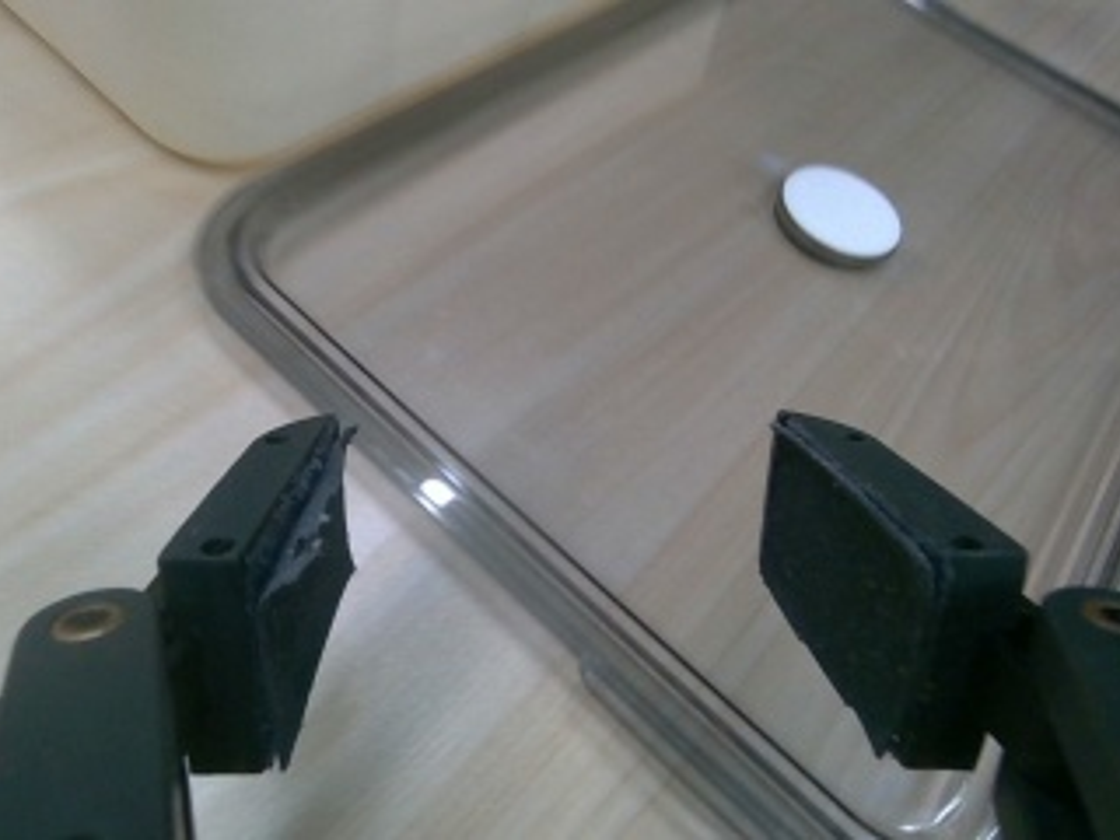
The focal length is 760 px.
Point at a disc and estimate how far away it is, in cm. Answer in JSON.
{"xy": [838, 215], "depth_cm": 21.6}
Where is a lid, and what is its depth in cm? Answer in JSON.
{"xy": [582, 351], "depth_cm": 17.9}
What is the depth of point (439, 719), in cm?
13.2
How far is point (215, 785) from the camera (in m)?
0.120
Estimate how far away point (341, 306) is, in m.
0.173
